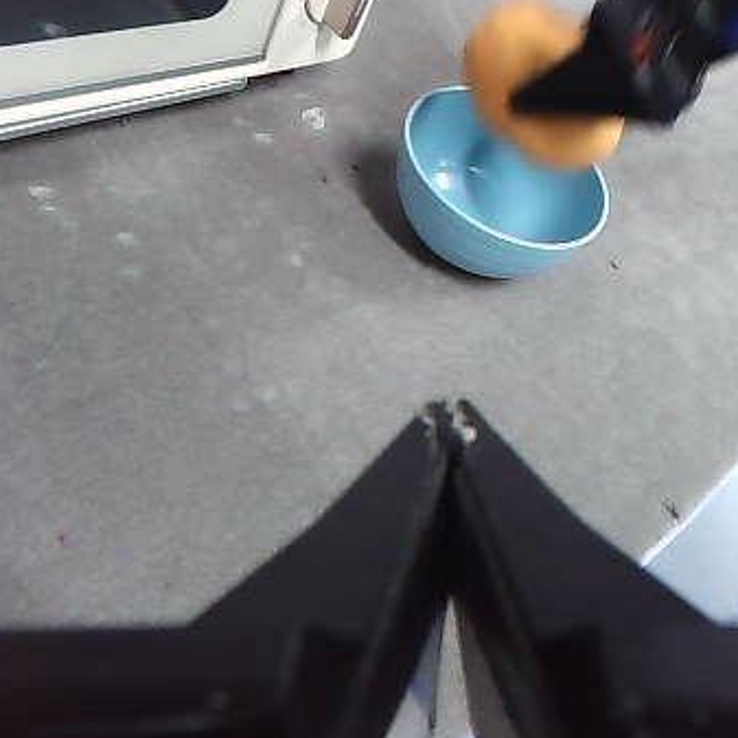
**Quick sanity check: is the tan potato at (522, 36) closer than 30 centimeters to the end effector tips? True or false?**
false

